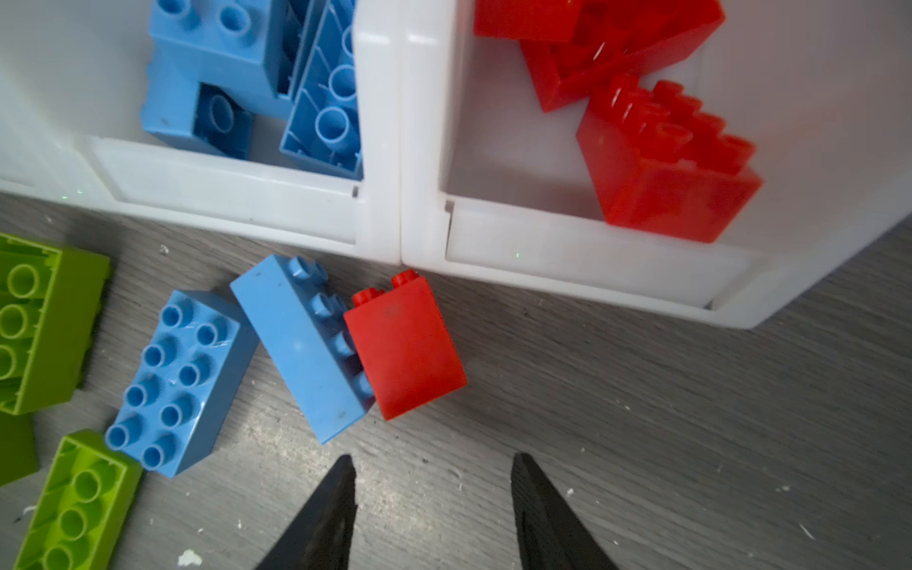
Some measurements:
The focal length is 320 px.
**Question:** If arms enter from the left and right edges of the photo and the nearer arm always does the grasp, should the left arm take the light blue lego near 188,113?
**Answer:** Yes.

**Question:** Tapping the light blue lego near 188,113 on its left edge sends it which way, toward the centre or away from the centre of the image?
**Answer:** Toward the centre.

